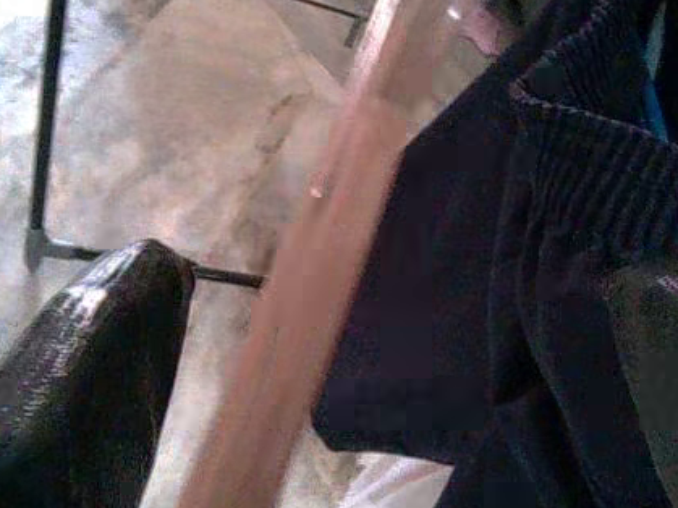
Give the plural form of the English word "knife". The plural of "knife" is "knives".
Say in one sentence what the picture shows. The picture shows a close, slightly blurry view of a dark ribbed garment beside a long reddish-brown strip, with a shiny black gripper-like tip at the left.
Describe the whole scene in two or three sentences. A dark garment with a ribbed band fills much of the right side, next to a long reddish-brown strip that runs diagonally through the picture. A glossy black tip, probably a gripper finger, pokes in from the lower left. Behind them are thin black bars and a mottled brown and grey surface.
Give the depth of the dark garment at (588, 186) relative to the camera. 129 millimeters
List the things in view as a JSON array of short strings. ["dark garment with ribbed band", "long reddish-brown strip", "glossy black gripper-like tip", "thin black bars", "mottled brown and grey surface"]
